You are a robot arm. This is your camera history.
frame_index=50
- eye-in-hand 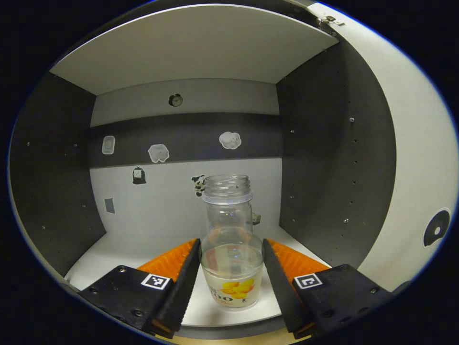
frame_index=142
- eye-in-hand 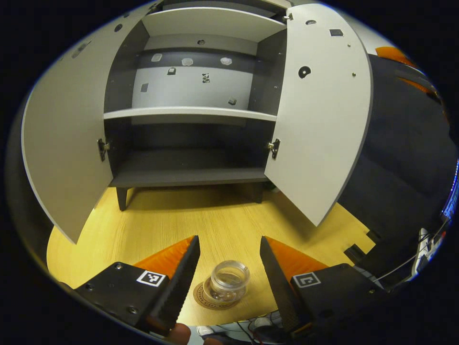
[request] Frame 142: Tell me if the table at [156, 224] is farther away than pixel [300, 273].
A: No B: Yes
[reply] B
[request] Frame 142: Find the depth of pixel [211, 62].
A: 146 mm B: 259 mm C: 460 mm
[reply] C
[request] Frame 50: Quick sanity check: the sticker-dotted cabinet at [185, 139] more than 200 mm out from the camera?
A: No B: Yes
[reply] B
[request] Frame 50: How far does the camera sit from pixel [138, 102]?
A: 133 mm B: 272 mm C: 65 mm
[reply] B
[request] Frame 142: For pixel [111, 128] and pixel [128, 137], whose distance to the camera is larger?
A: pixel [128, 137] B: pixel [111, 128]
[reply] A
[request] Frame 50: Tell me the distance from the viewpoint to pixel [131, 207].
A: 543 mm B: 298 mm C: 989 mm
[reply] B
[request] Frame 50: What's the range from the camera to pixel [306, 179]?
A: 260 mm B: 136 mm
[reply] A
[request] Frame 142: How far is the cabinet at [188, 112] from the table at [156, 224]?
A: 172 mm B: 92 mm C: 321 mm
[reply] C
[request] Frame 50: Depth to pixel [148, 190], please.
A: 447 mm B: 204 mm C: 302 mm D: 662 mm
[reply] C
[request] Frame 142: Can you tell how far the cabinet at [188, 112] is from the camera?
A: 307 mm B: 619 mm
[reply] A
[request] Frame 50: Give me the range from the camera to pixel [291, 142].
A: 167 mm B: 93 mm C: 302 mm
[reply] C
